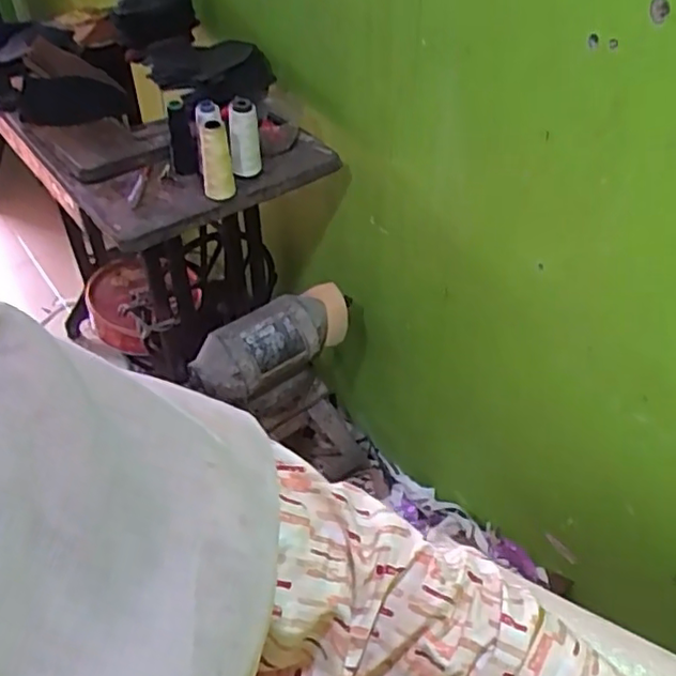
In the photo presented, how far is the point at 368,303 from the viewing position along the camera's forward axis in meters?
1.37

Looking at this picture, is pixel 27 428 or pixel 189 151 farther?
pixel 189 151

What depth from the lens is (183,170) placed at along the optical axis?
3.631 feet

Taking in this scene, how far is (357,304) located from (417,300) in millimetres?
177

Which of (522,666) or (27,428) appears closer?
(27,428)

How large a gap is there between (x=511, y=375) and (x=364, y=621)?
2.802ft

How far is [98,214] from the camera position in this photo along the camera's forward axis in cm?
102.7

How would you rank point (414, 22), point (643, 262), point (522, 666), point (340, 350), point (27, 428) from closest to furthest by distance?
point (27, 428), point (522, 666), point (643, 262), point (414, 22), point (340, 350)

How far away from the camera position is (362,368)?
4.792ft

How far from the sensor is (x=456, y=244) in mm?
1122

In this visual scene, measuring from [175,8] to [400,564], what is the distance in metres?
1.38

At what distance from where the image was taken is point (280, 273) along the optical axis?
4.885 ft

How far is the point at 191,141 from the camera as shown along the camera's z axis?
1.11m

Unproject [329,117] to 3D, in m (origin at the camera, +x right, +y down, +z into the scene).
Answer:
(-0.014, -0.381, 1.175)

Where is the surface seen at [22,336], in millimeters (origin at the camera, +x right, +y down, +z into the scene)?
(-110, -1, 237)

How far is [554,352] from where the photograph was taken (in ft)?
3.36

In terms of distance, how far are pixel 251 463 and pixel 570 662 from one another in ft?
0.57

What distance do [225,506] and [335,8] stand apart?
973 millimetres

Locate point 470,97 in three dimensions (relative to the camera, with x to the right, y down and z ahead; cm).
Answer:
(19.0, -34.5, 97.8)

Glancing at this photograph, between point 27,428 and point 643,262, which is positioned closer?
point 27,428

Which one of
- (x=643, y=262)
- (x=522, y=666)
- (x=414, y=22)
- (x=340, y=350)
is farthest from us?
(x=340, y=350)

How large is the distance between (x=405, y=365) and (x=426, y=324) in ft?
0.41

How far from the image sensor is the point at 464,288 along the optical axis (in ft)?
3.73
